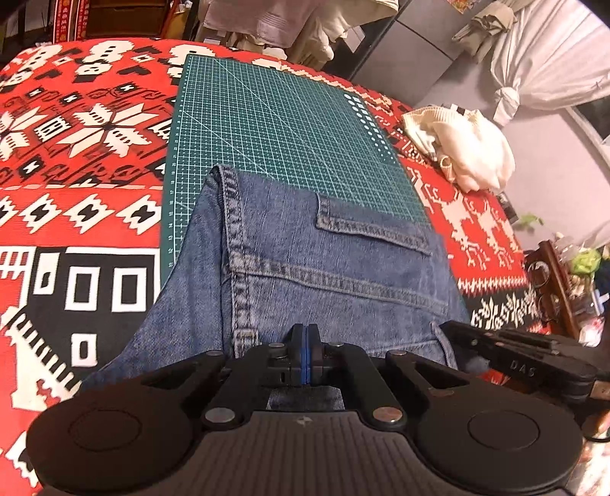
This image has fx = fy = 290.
**Please tell me the depth of the spot at (454,181) as seen from the camera.**
43.3 cm

**quick q: the spot at (481,295) under 70 cm from the cam? (yes/no)**
Yes

**What depth does the camera see the spot at (82,353) at?**
12.3 cm

**How far back is the spot at (276,86) relative to the spot at (90,110), as seen by the camera?**
14.4 cm

